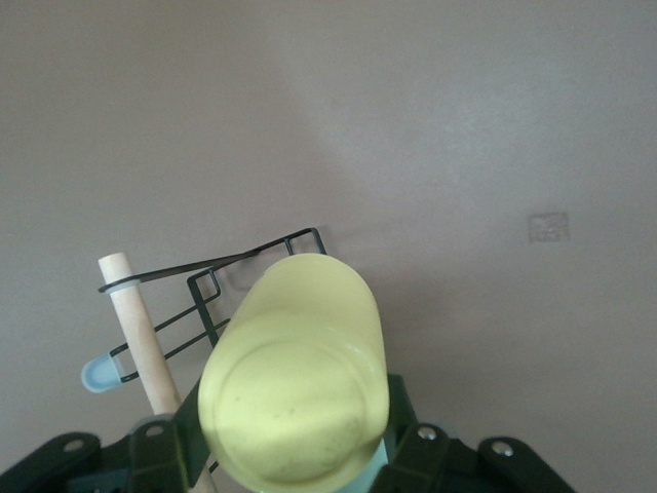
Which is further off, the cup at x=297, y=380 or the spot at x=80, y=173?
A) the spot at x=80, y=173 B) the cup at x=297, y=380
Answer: A
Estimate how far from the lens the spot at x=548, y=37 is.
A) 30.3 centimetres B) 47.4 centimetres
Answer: A
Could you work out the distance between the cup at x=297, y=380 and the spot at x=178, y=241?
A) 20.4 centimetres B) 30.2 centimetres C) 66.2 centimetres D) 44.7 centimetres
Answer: B
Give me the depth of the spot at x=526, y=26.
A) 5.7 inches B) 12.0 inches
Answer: B
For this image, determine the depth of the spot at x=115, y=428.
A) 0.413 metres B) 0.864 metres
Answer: A
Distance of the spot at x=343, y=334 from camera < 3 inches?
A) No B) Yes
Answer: A
